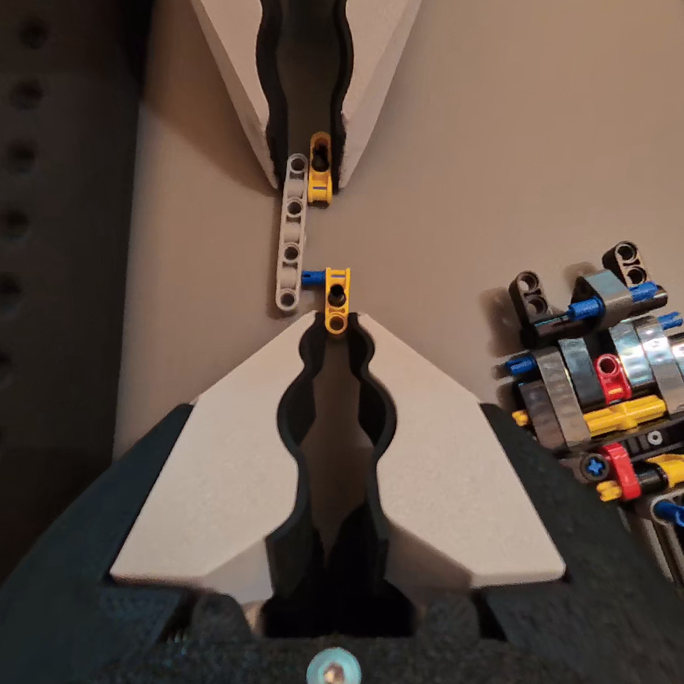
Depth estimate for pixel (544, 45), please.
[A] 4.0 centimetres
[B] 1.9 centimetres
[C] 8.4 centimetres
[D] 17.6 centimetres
D

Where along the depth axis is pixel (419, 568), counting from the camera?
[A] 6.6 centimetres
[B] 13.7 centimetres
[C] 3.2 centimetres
A

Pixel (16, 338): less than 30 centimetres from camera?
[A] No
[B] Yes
B

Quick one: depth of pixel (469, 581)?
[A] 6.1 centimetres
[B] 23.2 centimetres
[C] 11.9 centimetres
A

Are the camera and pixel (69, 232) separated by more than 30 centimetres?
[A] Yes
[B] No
B

